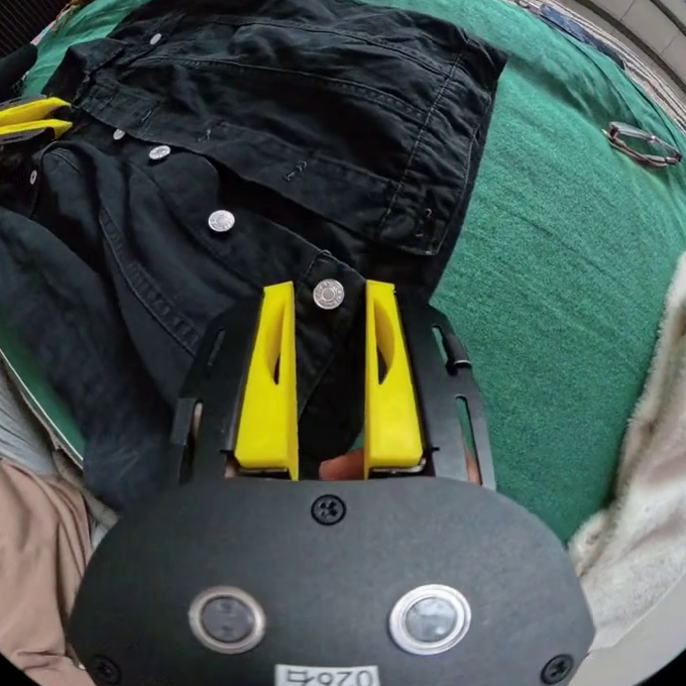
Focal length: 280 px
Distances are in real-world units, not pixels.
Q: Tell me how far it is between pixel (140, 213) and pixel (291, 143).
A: 11.4 cm
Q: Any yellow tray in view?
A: No
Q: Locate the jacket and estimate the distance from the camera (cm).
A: (275, 76), 14.9 cm
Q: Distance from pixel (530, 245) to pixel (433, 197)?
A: 8.4 cm
